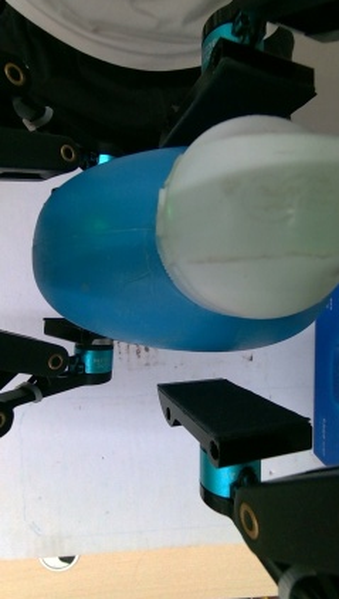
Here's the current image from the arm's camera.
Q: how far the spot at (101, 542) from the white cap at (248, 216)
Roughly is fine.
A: around 49 centimeters
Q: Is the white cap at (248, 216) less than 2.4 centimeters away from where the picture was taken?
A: nope
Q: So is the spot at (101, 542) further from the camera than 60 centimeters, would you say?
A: nope
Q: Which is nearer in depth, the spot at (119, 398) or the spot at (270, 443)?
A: the spot at (270, 443)
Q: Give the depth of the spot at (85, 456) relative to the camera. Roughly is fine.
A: around 39 centimeters
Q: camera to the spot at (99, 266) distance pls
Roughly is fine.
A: around 7 centimeters
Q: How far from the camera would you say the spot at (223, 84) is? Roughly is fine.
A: around 7 centimeters
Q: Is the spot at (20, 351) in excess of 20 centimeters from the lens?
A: nope
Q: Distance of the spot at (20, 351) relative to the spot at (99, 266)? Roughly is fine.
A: around 3 centimeters
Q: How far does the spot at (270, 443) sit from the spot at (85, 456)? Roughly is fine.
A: around 38 centimeters
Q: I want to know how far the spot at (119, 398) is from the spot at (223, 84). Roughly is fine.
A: around 37 centimeters
